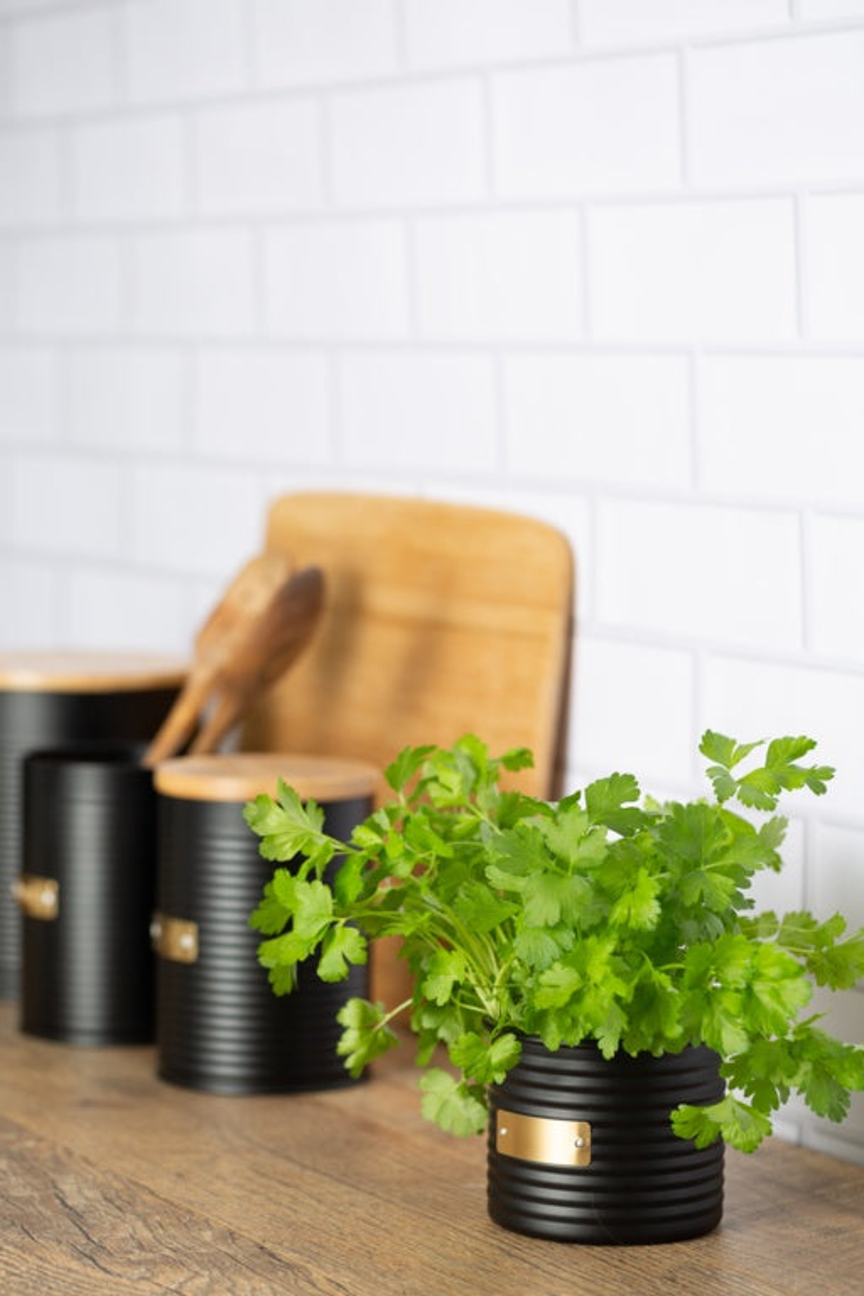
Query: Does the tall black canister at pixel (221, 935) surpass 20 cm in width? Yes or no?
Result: no
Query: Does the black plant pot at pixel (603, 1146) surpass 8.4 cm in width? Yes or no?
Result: yes
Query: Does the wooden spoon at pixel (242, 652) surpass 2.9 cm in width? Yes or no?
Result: yes
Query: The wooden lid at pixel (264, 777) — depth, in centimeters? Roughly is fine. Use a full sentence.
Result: Seen from the camera, the wooden lid at pixel (264, 777) lies at a depth of 181 cm.
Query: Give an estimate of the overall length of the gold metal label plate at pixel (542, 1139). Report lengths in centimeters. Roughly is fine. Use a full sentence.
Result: At its longest, the gold metal label plate at pixel (542, 1139) measures roughly 4 cm.
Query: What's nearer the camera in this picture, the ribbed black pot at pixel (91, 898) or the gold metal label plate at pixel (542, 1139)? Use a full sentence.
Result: When the ribbed black pot at pixel (91, 898) and the gold metal label plate at pixel (542, 1139) are compared by distance to the camera, the closer is the gold metal label plate.
